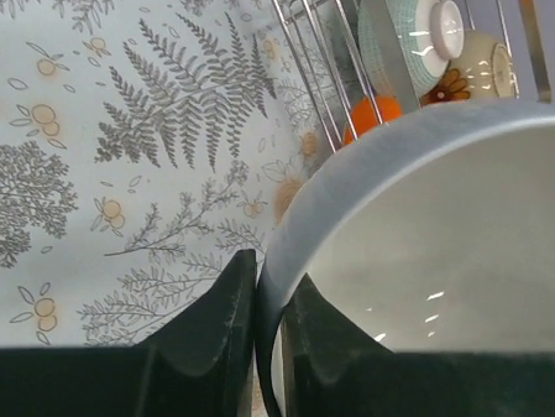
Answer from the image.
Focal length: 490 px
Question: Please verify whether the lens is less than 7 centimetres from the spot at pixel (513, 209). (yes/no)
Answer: no

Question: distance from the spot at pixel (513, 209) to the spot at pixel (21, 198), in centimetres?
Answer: 21.2 centimetres

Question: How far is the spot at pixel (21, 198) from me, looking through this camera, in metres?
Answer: 0.230 metres

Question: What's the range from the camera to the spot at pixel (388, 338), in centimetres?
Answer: 17.8 centimetres

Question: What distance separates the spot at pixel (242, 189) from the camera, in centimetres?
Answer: 33.9 centimetres

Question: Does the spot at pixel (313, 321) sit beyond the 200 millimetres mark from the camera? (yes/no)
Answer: no

